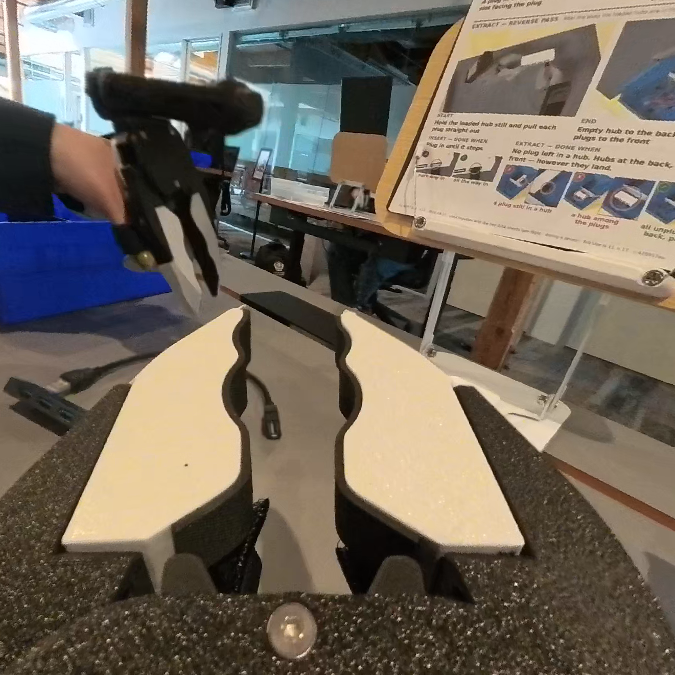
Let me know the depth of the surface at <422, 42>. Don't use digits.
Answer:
four hundred thirteen centimetres
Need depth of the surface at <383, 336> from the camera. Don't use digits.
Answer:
eleven centimetres
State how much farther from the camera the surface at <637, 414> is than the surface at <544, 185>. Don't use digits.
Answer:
two hundred fifteen centimetres
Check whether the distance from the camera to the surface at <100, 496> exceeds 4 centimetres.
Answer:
yes
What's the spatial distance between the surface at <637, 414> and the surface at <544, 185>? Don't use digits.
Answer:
two hundred sixty-eight centimetres
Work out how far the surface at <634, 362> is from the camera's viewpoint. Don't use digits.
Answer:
three hundred thirty-seven centimetres
